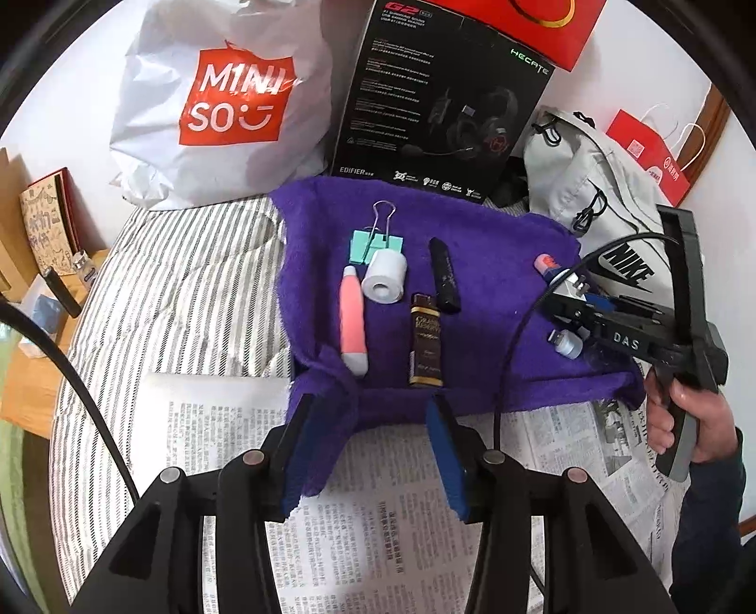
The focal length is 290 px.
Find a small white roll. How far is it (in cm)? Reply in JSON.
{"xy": [382, 284], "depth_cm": 20.7}
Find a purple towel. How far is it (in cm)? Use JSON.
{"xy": [494, 248], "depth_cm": 29.7}
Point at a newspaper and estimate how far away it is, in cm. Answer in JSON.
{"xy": [379, 542], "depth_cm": 13.3}
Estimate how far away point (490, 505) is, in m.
0.06
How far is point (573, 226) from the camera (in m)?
0.29
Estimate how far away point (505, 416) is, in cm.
19.4
